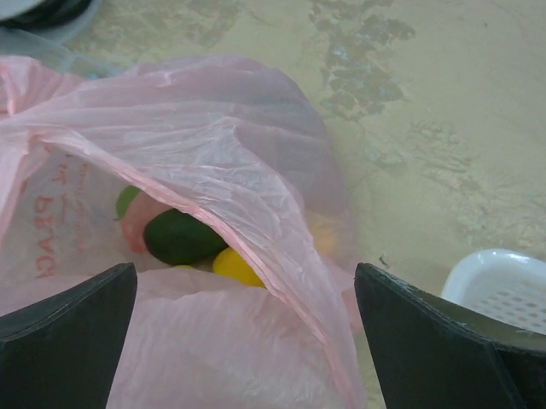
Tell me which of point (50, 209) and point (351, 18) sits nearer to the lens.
Point (50, 209)
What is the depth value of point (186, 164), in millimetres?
180 mm
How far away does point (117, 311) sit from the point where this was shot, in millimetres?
121 mm
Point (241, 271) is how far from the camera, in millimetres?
337 mm
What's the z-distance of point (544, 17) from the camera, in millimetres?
437 mm
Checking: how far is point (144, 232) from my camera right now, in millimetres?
357 mm
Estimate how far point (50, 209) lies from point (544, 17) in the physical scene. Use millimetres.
560 mm
